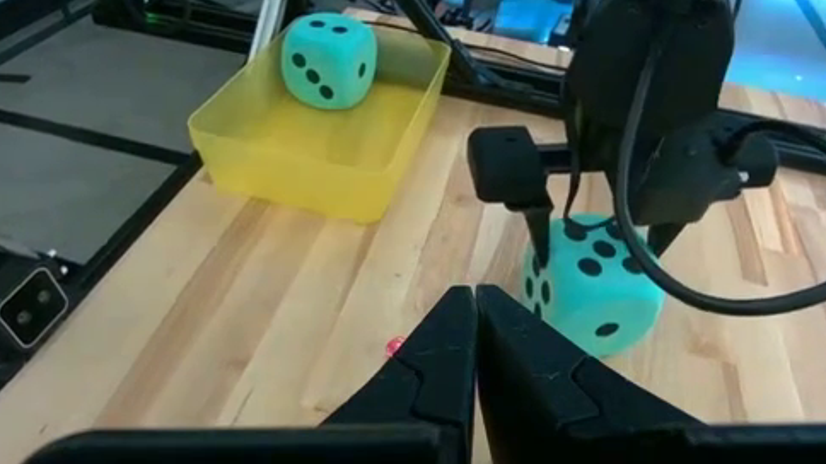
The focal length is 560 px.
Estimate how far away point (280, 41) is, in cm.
60.6
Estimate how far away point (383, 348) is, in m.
0.411
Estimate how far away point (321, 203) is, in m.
0.497
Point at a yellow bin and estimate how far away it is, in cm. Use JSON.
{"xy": [335, 183], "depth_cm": 47.1}
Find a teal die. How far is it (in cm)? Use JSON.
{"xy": [330, 45], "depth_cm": 57.4}
